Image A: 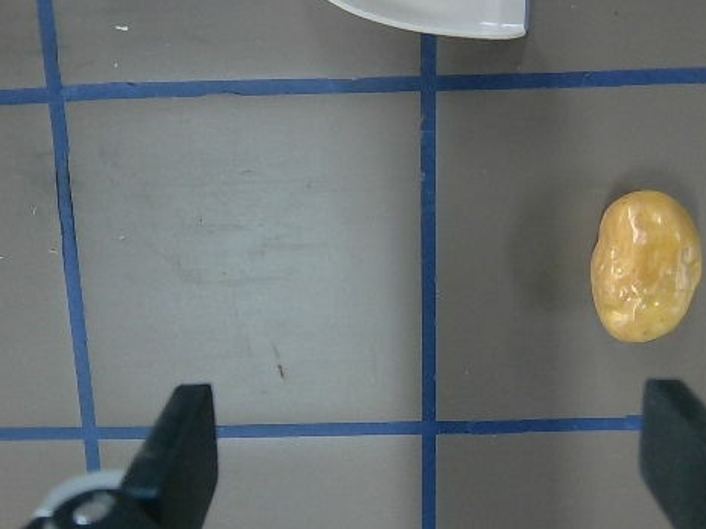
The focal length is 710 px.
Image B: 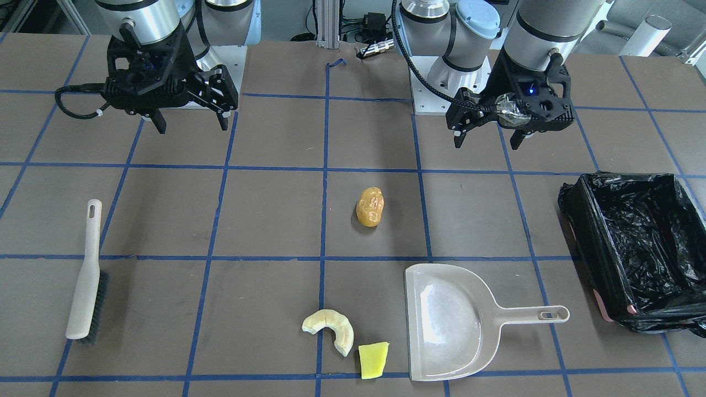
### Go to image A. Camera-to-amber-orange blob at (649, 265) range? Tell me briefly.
Looks like 42.2 cm.

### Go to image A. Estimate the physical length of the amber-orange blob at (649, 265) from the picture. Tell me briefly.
Probably 9.2 cm.

